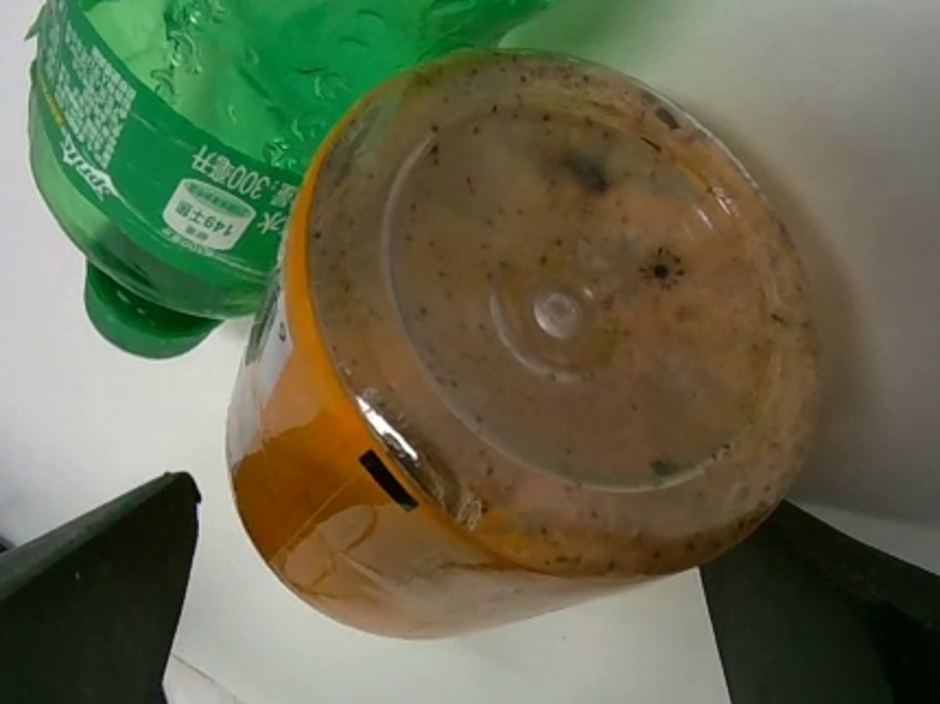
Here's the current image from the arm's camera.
Q: left or right for the green bottle located at <296, 22>
A: Left.
Q: Is the green bottle located at <296, 22> still farther away than 1.1 inches along the line the tool tip is pointing?
A: No.
